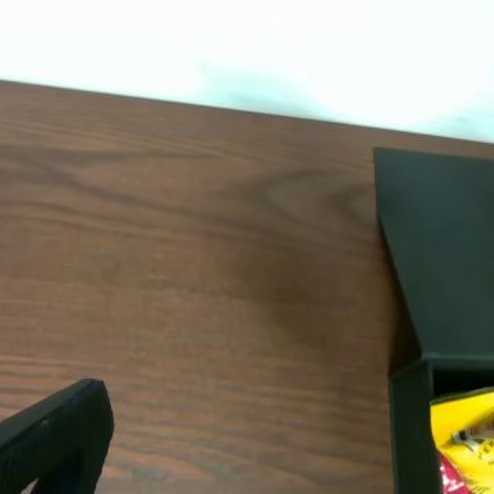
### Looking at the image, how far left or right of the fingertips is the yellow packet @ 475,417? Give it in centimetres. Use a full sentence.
The horizontal offset in the image from the tool tip to the yellow packet @ 475,417 is 10.8 centimetres right.

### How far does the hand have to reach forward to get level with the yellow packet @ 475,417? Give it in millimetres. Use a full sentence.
Along the tool axis, the yellow packet @ 475,417 sits beyond the tool tip by 142 millimetres.

